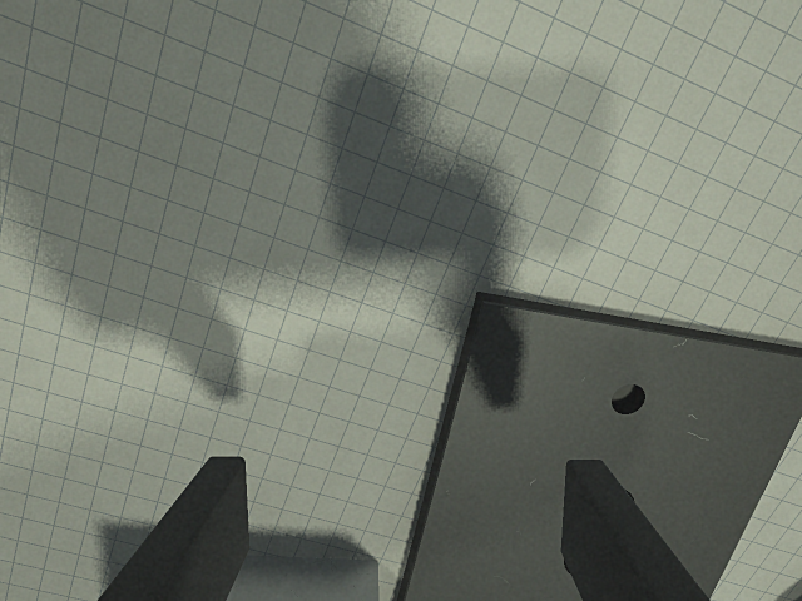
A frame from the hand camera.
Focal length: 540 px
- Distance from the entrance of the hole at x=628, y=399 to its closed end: 6 mm
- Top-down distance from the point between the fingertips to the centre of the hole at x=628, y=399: 69 mm
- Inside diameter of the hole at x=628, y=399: 10 mm
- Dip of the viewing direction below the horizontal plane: 70 deg
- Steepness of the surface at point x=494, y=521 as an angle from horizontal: 0 deg
